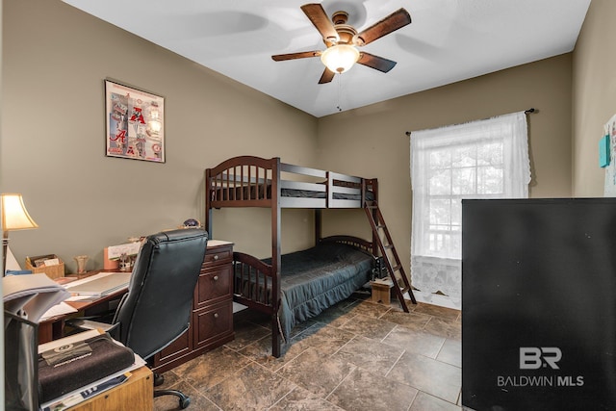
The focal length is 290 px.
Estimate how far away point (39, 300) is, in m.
0.780
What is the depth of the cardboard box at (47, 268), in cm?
194.3
